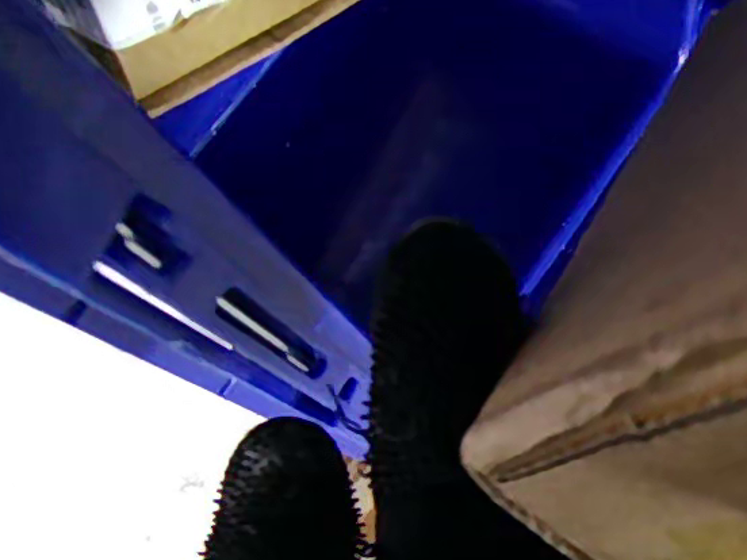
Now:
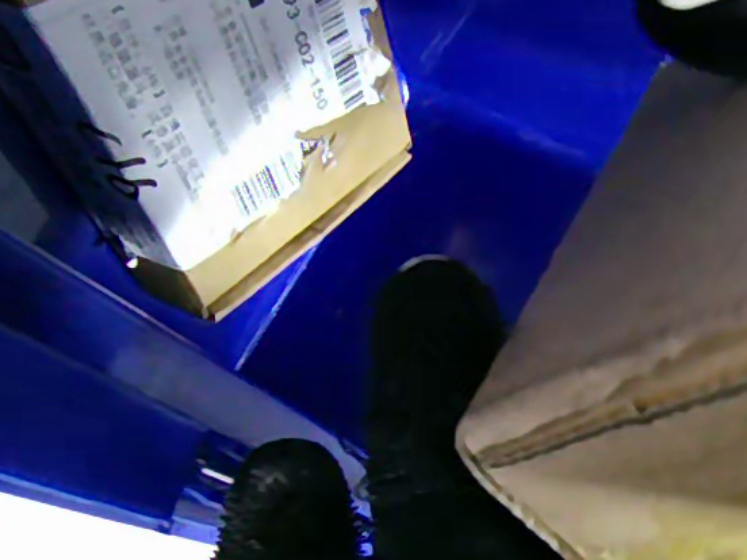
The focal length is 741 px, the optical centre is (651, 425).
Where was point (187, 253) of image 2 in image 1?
[120, 30]
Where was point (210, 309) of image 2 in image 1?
[143, 103]
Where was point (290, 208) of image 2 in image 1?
[247, 3]
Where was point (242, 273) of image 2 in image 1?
[184, 70]
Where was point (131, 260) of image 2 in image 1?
[52, 28]
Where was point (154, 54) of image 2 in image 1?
out of view
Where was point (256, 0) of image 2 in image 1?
out of view
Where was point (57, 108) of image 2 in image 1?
out of view
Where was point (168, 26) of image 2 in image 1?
out of view
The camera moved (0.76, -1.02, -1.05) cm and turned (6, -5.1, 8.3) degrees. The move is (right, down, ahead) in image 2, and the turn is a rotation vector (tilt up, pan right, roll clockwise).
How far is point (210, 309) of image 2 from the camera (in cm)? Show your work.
In image 1: (143, 103)
Lens distortion: small
Without the rotation = (143, 103) rotated by (-6, 5.1, -8.3) degrees = (217, 270)
Parallax in y = 270 - 309 = -39 px
Pixels from centre = 270 - 425 = -155 px
Depth = (focal length * move down - pixels from centre * move ahead) / parallax = (741 * (-1.02) - (-155) * (-1.05)) / (-39) = (-755.82 - 162.75) / (-39) = -918.57 / (-39) = 23.6 cm
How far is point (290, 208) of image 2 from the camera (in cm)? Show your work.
In image 1: (247, 3)
Lens distortion: small
Without the rotation = (247, 3) rotated by (-6, 5.1, -8.3) degrees = (299, 167)
Parallax in y = 167 - 208 = -41 px
Pixels from centre = 167 - 425 = -258 px
Depth = (focal length * move down - pixels from centre * move ahead) / parallax = (741 * (-1.02) - (-258) * (-1.05)) / (-41) = (-755.82 - 270.9) / (-41) = -1026.72 / (-41) = 25.0 cm
